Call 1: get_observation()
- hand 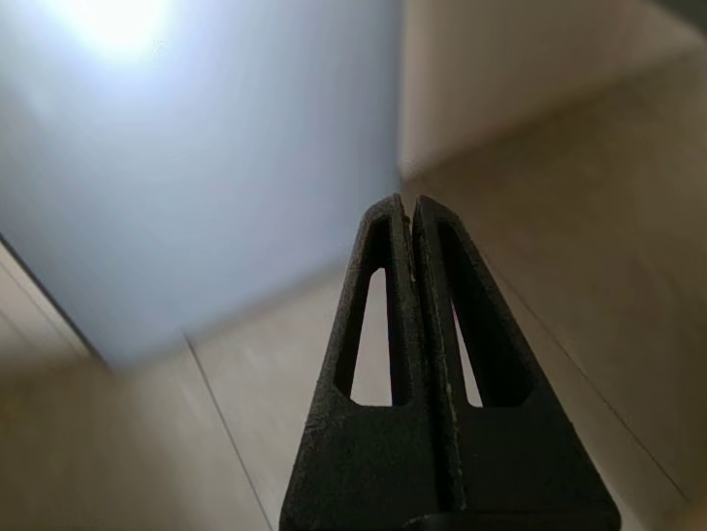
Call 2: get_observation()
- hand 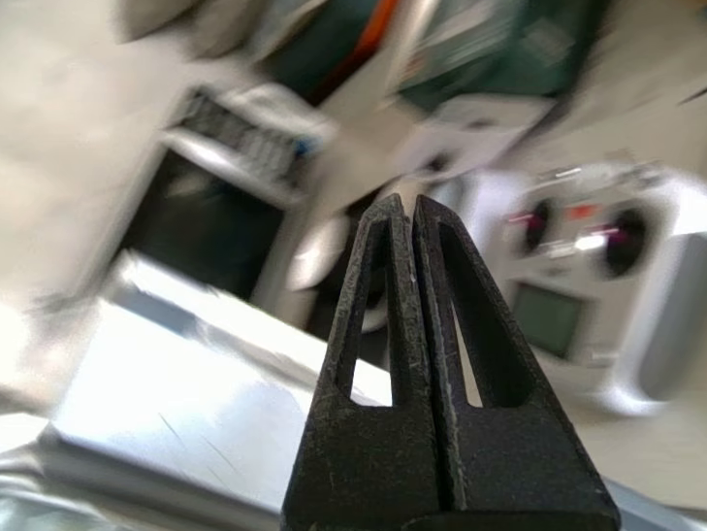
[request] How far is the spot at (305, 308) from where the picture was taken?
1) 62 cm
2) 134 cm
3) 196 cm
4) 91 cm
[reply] 4
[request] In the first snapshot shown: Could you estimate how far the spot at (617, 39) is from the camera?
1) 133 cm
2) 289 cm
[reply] 1
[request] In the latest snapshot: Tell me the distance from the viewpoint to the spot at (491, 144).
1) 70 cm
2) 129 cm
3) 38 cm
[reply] 1
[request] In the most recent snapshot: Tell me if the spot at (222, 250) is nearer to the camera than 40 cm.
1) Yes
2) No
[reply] 2
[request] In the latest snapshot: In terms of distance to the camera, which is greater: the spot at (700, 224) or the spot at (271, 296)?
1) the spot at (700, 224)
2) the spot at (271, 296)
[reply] 2
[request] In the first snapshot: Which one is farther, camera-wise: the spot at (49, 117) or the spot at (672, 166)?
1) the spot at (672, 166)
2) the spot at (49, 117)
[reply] 1
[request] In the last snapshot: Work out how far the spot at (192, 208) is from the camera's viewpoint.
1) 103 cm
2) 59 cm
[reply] 1
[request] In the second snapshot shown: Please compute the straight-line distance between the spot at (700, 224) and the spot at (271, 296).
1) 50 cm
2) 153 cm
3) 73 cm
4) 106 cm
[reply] 3
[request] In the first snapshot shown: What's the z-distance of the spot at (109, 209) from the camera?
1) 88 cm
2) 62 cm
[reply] 1
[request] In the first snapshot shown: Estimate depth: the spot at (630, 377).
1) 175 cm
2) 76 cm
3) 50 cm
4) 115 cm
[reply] 4
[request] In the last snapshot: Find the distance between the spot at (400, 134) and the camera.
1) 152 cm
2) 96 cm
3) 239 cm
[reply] 2
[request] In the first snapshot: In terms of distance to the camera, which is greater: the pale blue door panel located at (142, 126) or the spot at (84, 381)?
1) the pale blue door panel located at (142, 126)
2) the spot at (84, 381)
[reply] 2
